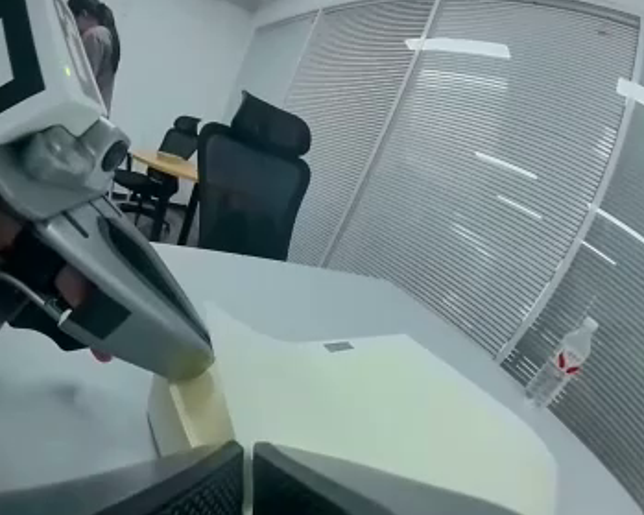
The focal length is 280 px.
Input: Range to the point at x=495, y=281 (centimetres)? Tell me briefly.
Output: The depth of the point at x=495, y=281 is 114.7 cm.
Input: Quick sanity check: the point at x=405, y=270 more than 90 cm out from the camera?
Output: yes
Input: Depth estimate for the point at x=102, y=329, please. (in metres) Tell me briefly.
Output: In this image, the depth of the point at x=102, y=329 is roughly 0.087 m.
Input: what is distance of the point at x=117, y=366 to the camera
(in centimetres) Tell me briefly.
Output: The z-distance from the camera to the point at x=117, y=366 is 17.0 cm.
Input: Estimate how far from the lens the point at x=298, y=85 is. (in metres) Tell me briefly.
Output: Seen from the camera, the point at x=298, y=85 lies at a depth of 2.131 m.
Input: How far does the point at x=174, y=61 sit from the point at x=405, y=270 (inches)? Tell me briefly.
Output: As the crow flies, the point at x=405, y=270 to the point at x=174, y=61 is 118.0 in.
